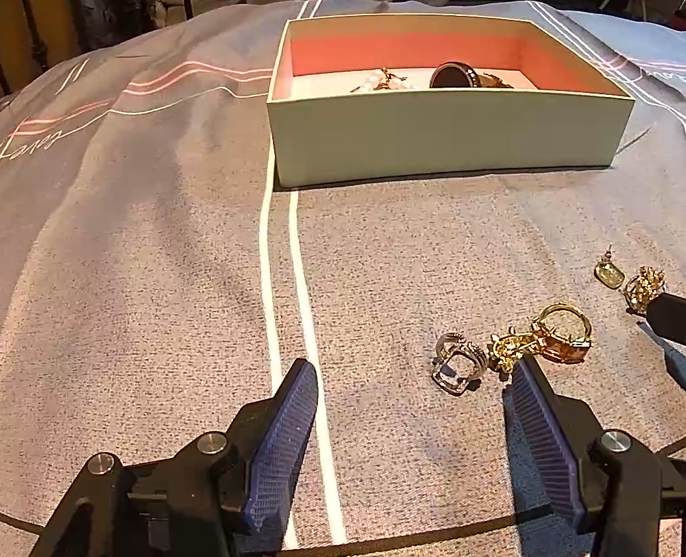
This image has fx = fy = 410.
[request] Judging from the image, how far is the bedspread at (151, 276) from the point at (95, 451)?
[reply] 0.077 m
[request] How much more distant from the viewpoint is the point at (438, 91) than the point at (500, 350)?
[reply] 0.036 m
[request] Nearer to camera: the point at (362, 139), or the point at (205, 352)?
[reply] the point at (205, 352)
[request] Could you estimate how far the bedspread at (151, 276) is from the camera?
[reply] 0.163 m
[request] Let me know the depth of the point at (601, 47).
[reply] 0.328 m
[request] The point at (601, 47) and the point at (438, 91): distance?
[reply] 0.329 m
